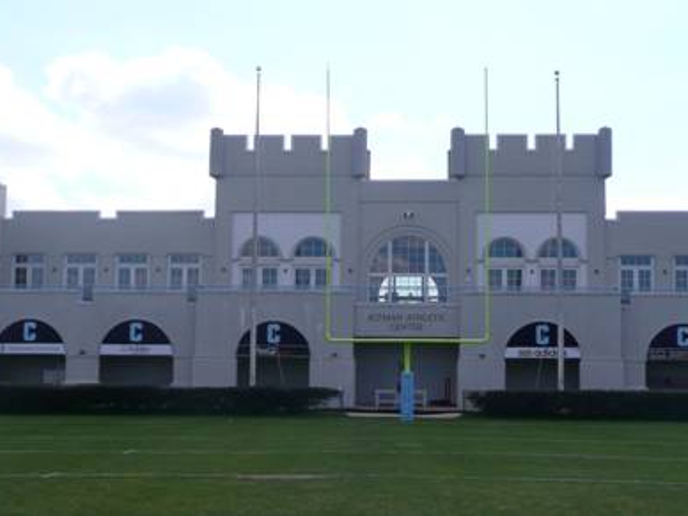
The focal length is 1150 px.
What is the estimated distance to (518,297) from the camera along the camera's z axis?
1748 inches

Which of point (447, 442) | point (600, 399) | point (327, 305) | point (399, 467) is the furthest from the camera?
point (327, 305)

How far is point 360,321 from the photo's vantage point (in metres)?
44.7

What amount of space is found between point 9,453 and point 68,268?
2728 cm

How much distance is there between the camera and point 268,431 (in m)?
30.2

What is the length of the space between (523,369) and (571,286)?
4389 mm

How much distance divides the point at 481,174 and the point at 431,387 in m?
9.12

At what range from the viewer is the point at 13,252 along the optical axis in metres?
50.4

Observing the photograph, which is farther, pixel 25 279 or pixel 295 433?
pixel 25 279

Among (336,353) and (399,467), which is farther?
(336,353)

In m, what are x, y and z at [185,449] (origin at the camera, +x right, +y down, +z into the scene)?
(-3.40, 4.10, 24.80)

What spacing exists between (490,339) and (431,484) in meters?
25.4

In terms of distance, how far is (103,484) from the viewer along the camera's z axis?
61.3 ft

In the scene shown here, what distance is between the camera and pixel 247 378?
152 feet

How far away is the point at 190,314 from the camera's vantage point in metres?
45.7

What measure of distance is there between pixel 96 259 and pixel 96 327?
5.20 meters

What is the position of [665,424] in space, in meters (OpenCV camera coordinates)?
(9.83, 5.09, 35.10)

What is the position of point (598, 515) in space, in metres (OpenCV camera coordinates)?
(3.57, 3.61, 16.15)

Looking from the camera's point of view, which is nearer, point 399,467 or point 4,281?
point 399,467

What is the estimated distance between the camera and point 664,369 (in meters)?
46.3

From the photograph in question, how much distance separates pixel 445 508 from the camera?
654 inches

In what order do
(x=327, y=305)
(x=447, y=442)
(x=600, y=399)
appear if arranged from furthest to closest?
(x=327, y=305) > (x=600, y=399) > (x=447, y=442)

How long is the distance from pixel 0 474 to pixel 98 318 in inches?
1028
